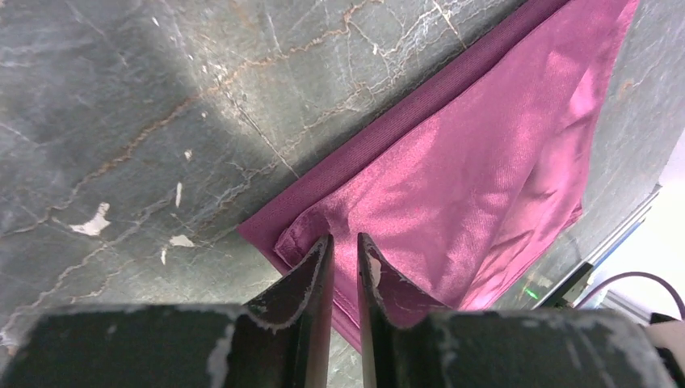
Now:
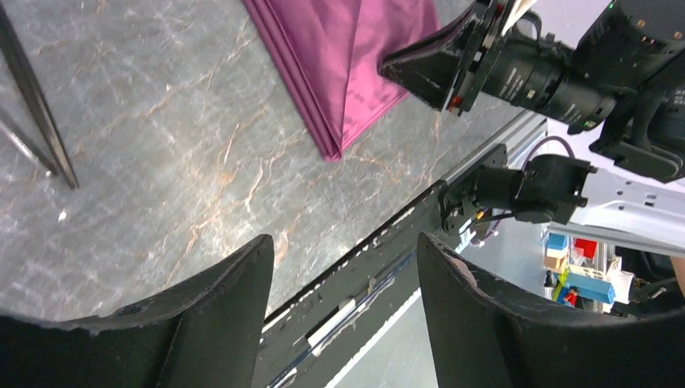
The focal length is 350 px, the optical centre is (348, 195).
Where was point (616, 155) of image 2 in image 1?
moved
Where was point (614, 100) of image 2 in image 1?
moved
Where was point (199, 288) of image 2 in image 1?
on the gripper
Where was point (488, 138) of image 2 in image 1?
[576, 264]
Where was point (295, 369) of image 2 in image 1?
out of view
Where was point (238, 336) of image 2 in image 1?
on the gripper
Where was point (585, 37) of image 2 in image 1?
moved
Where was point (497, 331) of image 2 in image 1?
on the gripper
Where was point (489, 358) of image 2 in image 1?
on the gripper
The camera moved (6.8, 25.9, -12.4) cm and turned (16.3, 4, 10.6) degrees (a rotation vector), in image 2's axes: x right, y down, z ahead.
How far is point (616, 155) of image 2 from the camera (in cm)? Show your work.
In image 1: it moved, so can't triangulate
Depth ≈ 29.8 cm
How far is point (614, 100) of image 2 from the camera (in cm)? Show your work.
In image 1: it moved, so can't triangulate
Depth ≈ 28.3 cm
